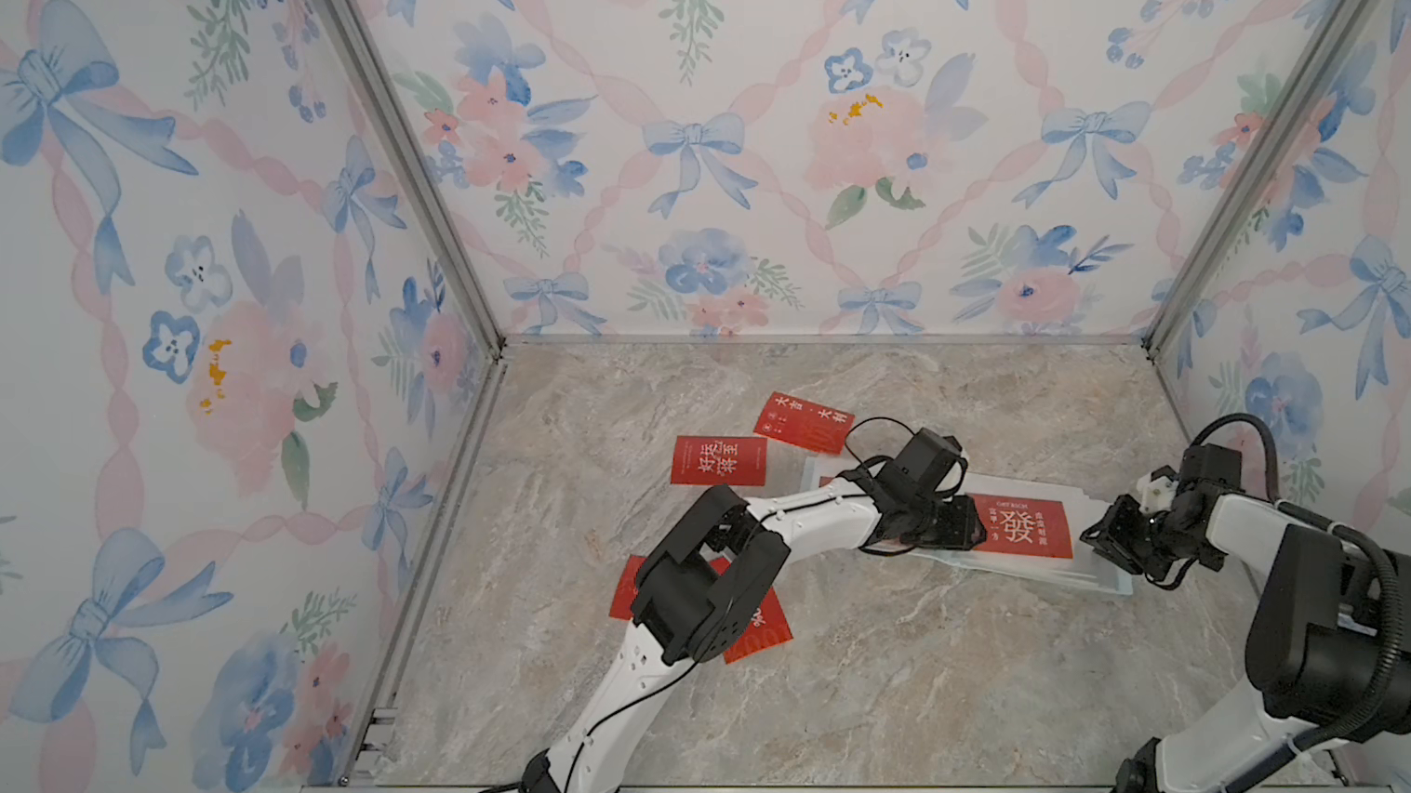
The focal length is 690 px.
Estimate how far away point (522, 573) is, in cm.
95.7
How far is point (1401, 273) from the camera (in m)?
0.779
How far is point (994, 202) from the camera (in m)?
1.055
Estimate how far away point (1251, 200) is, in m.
1.008
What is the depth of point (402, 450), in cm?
98.8
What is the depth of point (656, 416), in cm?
112.9
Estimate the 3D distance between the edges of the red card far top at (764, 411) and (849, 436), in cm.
14.2
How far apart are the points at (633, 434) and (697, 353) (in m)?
0.205
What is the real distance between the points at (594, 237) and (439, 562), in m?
0.541
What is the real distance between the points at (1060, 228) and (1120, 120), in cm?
18.0
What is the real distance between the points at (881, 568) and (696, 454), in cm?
32.9
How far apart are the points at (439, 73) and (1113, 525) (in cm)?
103.9
